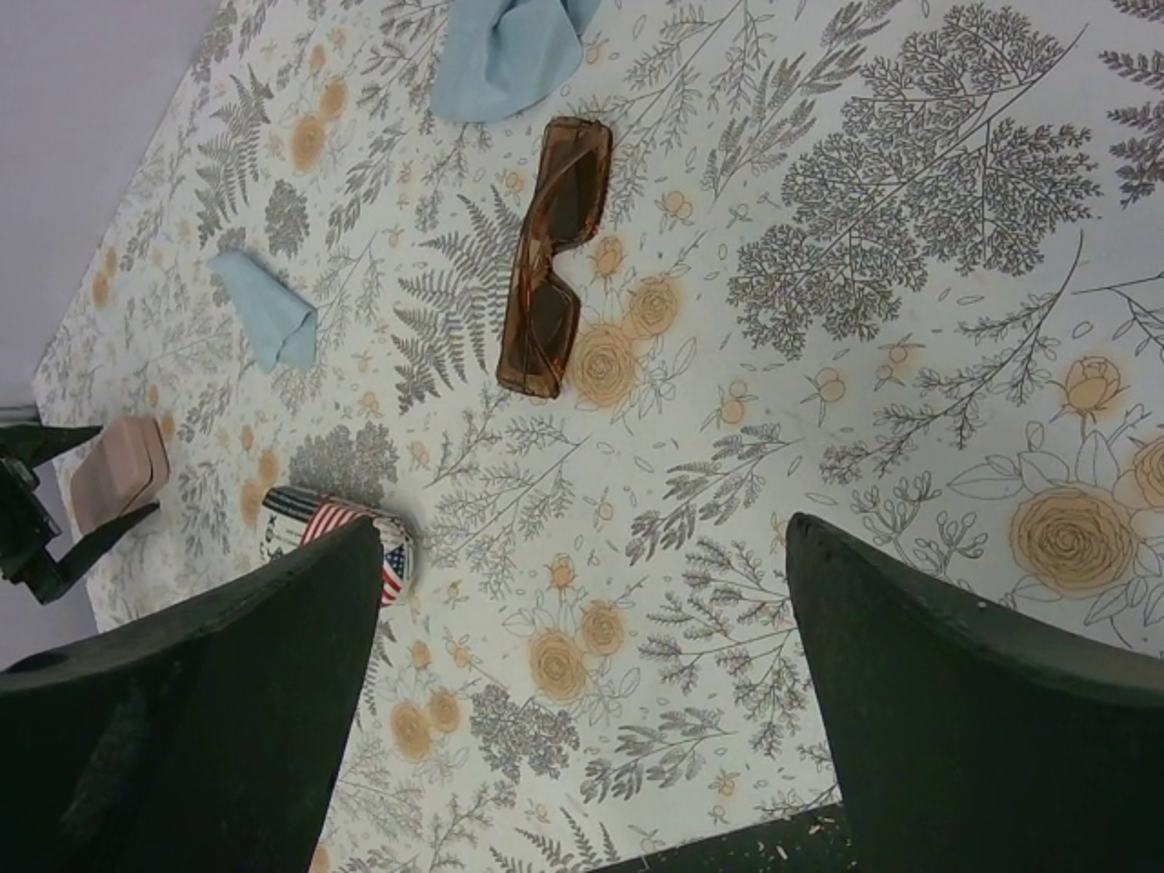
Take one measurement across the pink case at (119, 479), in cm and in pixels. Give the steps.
Real size ≈ 7.8 cm
Endpoints: (99, 439), (134, 509)
Size in the image = √((134 − 99)² + (509 − 439)²) = 78 px
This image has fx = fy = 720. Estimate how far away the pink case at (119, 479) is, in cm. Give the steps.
Depth = focal length × real size ÷ size in the image = 720 × 7.8 ÷ 78 = 72.0 cm
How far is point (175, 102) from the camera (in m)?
0.632
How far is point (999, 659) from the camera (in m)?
0.075
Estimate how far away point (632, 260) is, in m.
0.362
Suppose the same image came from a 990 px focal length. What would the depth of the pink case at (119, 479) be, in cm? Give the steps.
Depth = focal length × real size ÷ size in the image = 990 × 7.8 ÷ 78 = 99.0 cm
